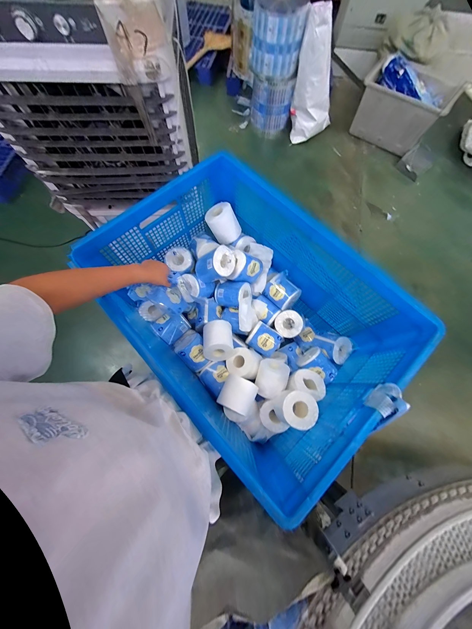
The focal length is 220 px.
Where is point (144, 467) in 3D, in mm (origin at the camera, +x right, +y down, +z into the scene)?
(-103, 172, 242)

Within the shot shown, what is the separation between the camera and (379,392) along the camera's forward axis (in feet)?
1.543

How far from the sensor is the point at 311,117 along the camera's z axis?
1993 mm

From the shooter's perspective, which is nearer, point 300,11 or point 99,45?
point 99,45

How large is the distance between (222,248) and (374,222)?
5.776 feet

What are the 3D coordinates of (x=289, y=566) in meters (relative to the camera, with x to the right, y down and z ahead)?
(0.132, 0.617, 0.527)

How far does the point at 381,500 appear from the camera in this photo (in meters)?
0.625

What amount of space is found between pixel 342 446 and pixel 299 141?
2672 millimetres

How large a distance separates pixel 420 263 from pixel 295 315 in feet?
5.258

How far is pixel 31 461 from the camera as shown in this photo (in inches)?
7.05

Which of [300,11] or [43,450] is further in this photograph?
[300,11]

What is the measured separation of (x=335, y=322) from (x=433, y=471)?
538mm

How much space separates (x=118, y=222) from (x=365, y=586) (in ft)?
3.524

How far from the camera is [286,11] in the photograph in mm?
1565

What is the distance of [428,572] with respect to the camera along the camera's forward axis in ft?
1.777

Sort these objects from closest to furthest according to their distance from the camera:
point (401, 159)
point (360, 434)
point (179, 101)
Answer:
point (360, 434) < point (179, 101) < point (401, 159)

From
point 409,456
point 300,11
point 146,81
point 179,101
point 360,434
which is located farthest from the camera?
point 300,11

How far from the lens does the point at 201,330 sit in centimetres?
82.2

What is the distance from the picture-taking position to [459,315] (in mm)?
1699

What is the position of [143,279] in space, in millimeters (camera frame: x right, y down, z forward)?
(-234, -88, 546)

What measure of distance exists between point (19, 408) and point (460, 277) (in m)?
2.545

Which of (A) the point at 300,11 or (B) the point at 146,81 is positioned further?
(A) the point at 300,11

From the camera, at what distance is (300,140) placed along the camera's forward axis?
7.042ft
